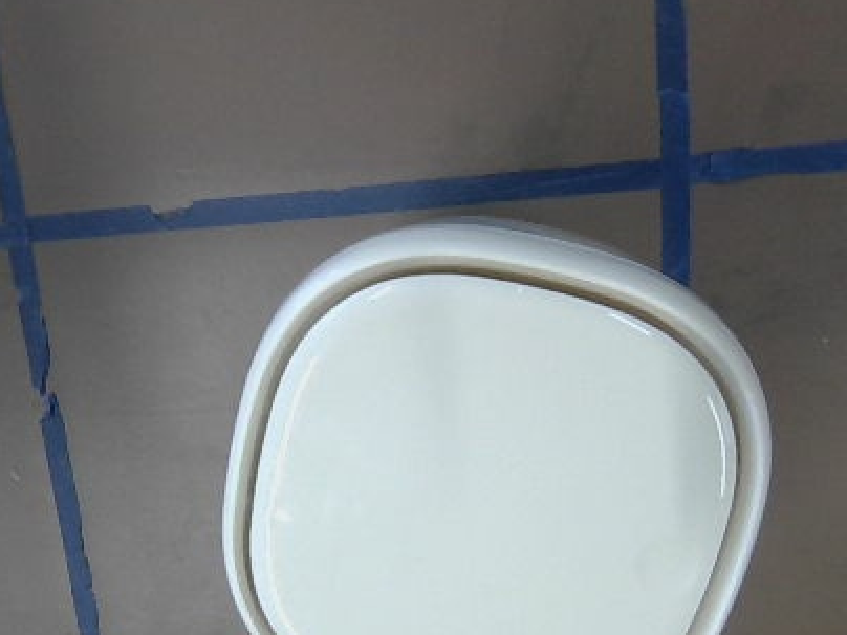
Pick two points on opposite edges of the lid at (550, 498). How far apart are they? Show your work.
Physical size ≈ 12.9 cm
Edges: (237, 420), (749, 548)
Apparent size = √((749 - 237)² + (548 - 420)²) = 528 px
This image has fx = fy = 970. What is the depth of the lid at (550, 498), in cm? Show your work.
Distance = focal length × physical size / apparent size = 970 × 12.9 / 528 = 23.7 cm
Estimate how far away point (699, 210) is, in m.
0.338
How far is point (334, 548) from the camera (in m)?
0.242
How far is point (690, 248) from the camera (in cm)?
34.2
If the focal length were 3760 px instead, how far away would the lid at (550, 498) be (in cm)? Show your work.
Distance = focal length × physical size / apparent size = 3760 × 12.9 / 528 = 91.9 cm
